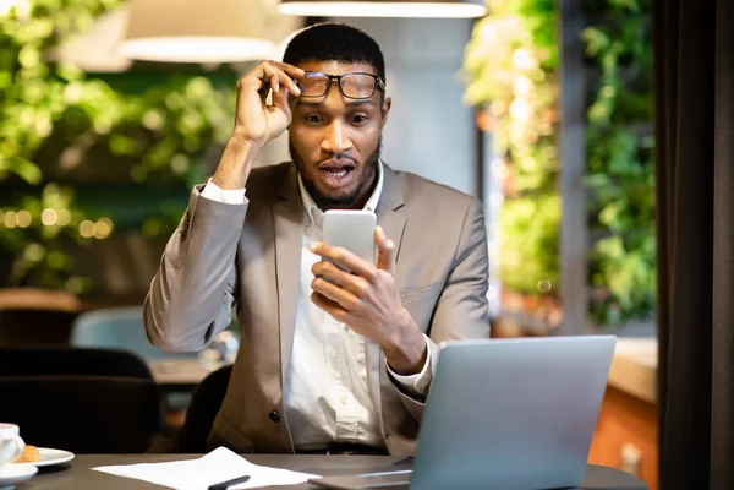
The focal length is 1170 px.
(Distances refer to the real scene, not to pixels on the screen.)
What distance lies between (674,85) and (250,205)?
1070 mm

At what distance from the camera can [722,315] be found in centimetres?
234

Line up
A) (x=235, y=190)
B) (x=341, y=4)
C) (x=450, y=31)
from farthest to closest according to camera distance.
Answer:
(x=450, y=31) > (x=341, y=4) > (x=235, y=190)

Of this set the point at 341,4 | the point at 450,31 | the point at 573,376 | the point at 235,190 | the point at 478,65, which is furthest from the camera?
the point at 450,31

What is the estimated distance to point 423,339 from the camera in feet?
7.20

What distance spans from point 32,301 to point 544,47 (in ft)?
9.62

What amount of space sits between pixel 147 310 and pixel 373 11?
4.03ft

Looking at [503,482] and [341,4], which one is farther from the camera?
[341,4]

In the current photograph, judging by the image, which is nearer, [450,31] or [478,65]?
[478,65]

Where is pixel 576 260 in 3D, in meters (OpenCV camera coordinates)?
(0.87, 0.06, 4.86)

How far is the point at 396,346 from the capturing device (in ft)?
7.02

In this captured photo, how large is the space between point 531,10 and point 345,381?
132 inches

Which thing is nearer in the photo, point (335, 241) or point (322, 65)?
point (335, 241)

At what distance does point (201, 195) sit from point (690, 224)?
44.8 inches

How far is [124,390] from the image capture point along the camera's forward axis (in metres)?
2.95

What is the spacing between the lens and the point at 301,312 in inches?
99.3

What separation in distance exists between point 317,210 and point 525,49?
319cm

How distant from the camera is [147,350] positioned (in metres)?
5.28

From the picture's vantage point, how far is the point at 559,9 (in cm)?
491

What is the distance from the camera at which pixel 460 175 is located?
25.9 feet

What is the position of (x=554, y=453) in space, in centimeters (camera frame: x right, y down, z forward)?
(30, 33, 187)

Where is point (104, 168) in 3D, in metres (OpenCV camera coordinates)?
(-1.64, -0.48, 7.35)

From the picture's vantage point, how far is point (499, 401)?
1.79 meters
